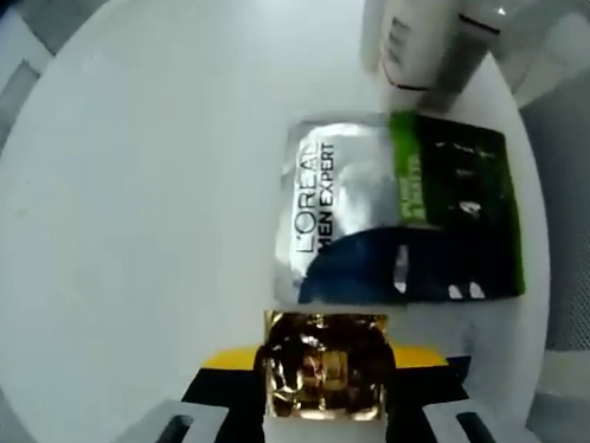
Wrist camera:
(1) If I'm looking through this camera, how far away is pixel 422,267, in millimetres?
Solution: ~119 millimetres
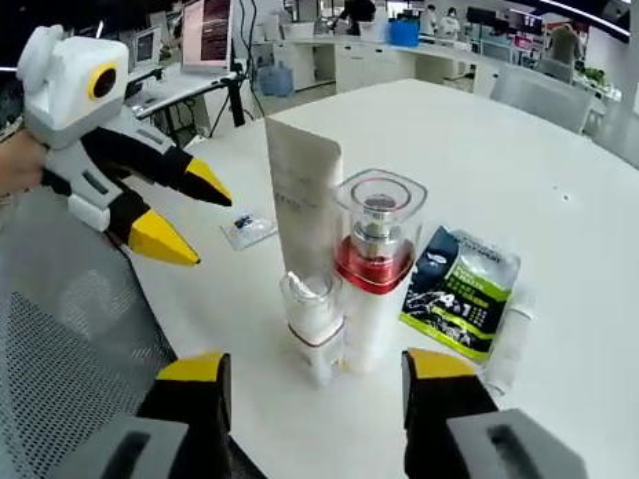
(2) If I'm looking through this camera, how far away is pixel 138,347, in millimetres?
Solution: ~244 millimetres
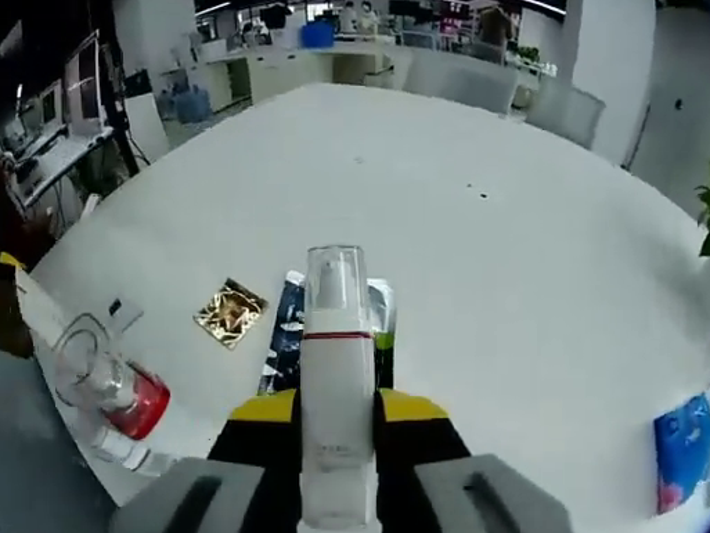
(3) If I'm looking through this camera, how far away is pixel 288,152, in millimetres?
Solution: ~529 millimetres
